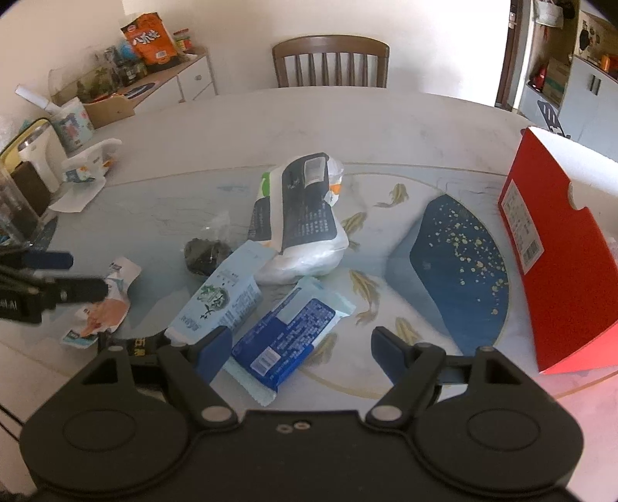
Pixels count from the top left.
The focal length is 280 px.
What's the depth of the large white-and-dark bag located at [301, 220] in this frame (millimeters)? 215 millimeters
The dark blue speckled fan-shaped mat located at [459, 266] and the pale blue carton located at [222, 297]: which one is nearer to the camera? the pale blue carton
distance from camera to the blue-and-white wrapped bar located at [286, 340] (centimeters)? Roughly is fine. 20 centimeters
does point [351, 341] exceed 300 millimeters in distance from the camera nope
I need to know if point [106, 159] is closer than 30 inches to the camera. yep
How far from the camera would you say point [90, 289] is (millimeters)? 168 millimeters
